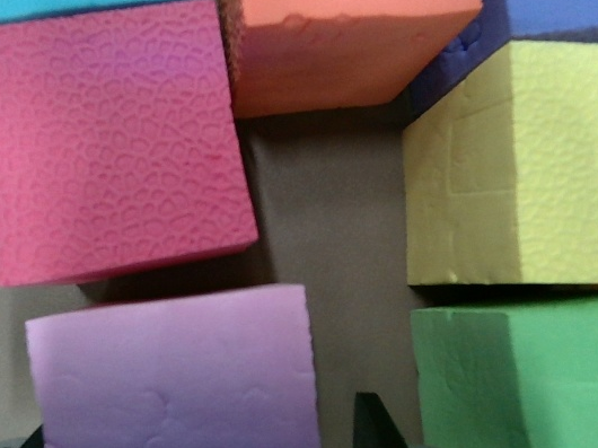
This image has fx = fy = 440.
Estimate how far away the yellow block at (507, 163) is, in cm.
10.9
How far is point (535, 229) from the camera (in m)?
0.104
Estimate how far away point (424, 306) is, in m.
0.164
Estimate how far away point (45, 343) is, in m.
0.095
